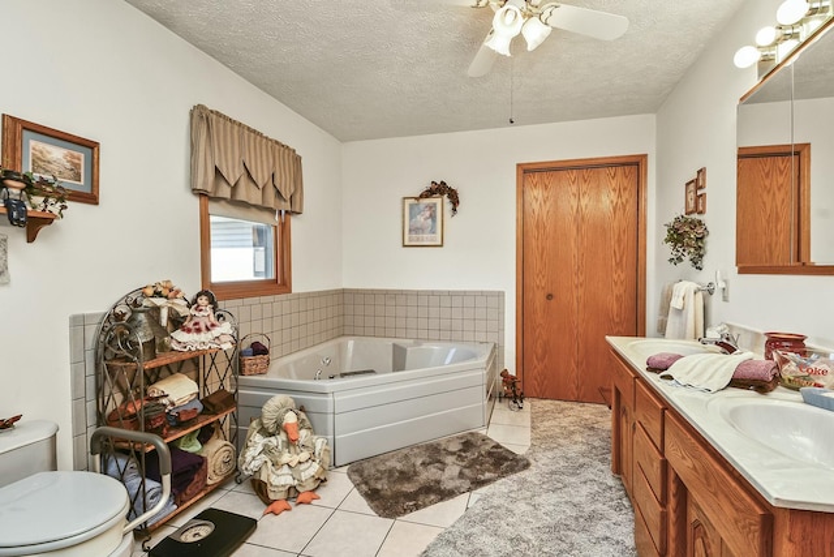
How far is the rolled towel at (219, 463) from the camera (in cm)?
207.8
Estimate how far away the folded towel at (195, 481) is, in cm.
188.5
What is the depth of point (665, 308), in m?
2.629
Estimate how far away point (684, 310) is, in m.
2.211
